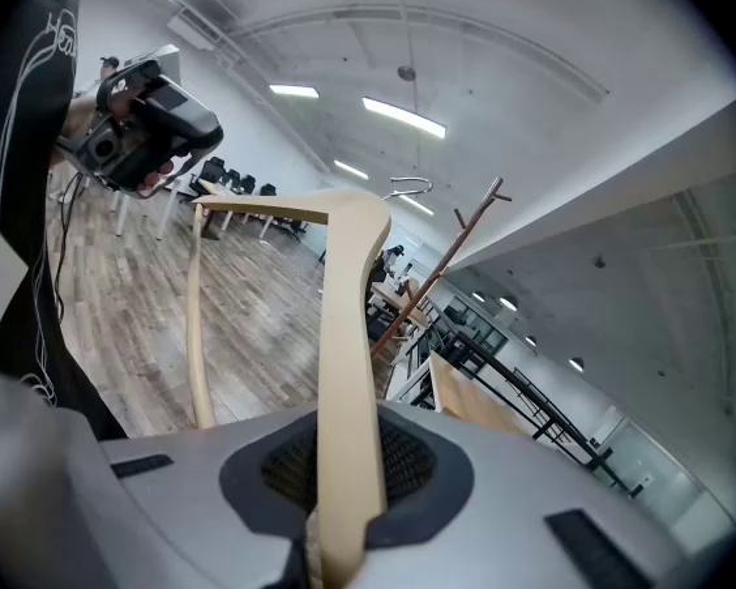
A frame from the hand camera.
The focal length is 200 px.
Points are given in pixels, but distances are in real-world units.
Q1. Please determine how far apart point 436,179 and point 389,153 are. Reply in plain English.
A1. Measured in 3D, the distance from point 436,179 to point 389,153 is 1.39 meters.

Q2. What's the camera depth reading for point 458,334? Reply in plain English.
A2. The camera's distance to point 458,334 comes out to 1.61 meters.

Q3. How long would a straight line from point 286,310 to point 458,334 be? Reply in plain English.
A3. A string stretched from point 286,310 to point 458,334 would measure 1.80 meters.

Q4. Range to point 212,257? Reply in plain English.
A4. The camera is separated from point 212,257 by 2.02 meters.

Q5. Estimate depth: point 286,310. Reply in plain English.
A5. The depth of point 286,310 is 2.13 meters.

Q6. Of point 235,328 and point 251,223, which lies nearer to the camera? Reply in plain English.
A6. Looking at point 235,328 and point 251,223, the camera sits closer to point 235,328.

